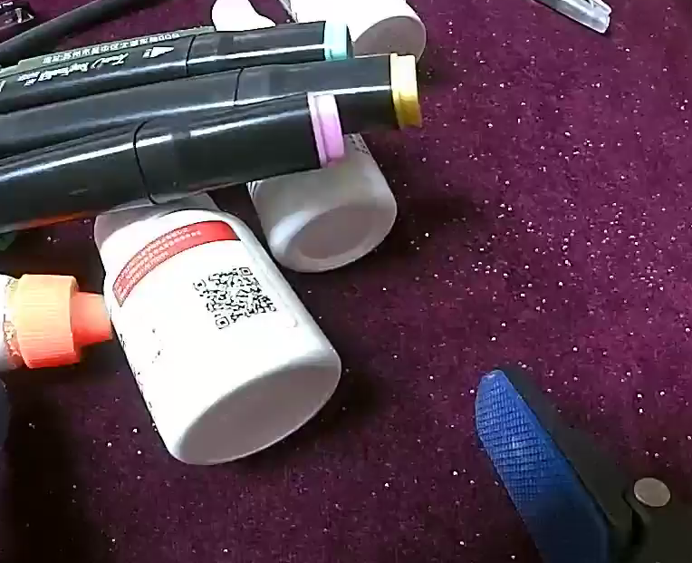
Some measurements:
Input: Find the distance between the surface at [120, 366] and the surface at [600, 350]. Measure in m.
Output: 0.118 metres
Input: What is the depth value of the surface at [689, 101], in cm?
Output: 18.7 centimetres
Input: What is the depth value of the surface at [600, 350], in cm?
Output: 13.4 centimetres
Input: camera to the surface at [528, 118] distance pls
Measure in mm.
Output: 173 millimetres
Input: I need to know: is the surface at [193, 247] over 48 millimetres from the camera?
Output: yes
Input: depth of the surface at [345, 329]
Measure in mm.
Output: 130 millimetres
